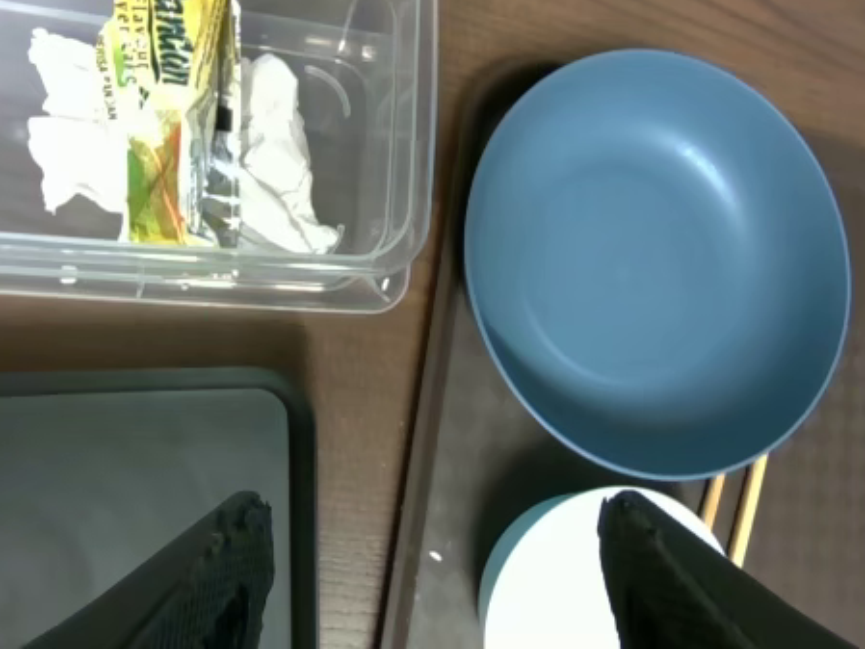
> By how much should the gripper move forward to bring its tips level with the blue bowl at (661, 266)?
24.3 cm
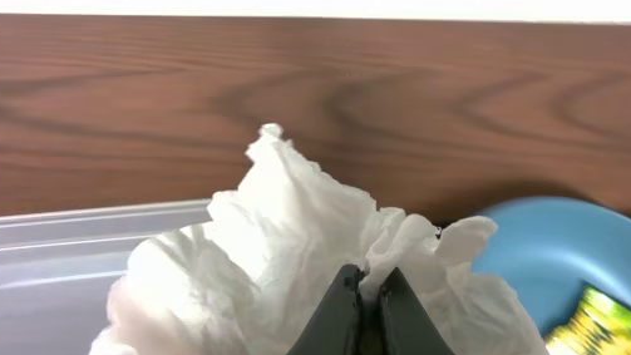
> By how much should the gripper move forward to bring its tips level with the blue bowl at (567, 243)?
14.3 cm
